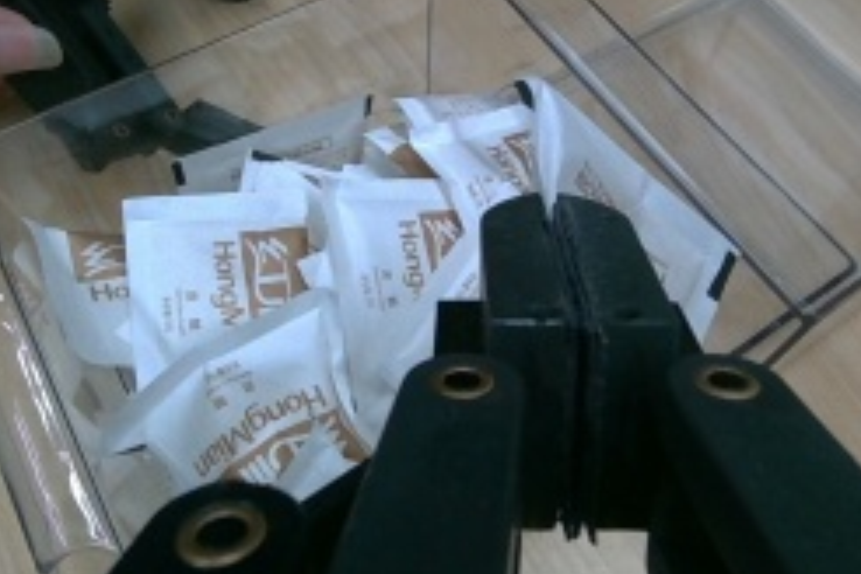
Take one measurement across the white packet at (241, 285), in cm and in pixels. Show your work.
Physical size: about 4.4 cm
Endpoints: (132, 292), (304, 281)
Size in the image = sqrt((304 - 132)^2 + (292 - 281)^2) = 172 px
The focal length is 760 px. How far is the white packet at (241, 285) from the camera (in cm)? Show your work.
Distance = focal length * physical size / size in the image = 760 * 4.4 / 172 = 19.4 cm
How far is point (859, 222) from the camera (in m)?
0.310
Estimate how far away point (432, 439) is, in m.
0.064
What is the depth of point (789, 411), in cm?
6.7
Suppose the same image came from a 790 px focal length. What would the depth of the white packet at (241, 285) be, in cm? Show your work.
Distance = focal length * physical size / size in the image = 790 * 4.4 / 172 = 20.2 cm
